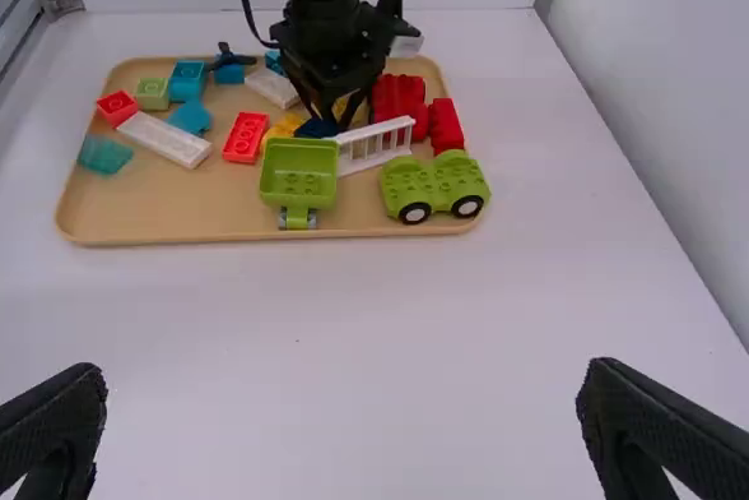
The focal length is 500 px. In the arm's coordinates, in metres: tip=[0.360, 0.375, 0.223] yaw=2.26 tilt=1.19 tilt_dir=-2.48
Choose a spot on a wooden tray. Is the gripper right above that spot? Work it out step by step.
Wooden tray: pixel (189, 228)
Where the gripper would land: below the image
Offset right in the image ≈ -0.123 m
Offset up in the image ≈ 0.242 m
Image right, in the arm's axes = (cos(yaw), sin(yaw)) = (cos(2.26), sin(2.26)) = (-0.636, 0.772)
Image up, in the arm's axes = (-sin(yaw), cos(yaw)) = (-0.772, -0.636)
Move = offset right * image right + offset up * image up = -0.123 * (-0.636, 0.772) + 0.242 * (-0.772, -0.636) = (-0.109, -0.249) m
Goal = tip + move = (0.360, 0.375) + (-0.109, -0.249) = (0.251, 0.126) m
Distance to move = sqrt((-0.109)^2 + (-0.249)^2) = 0.272 m
Lined up (within 0.02 m)? 0.272 >= 0.02, so no
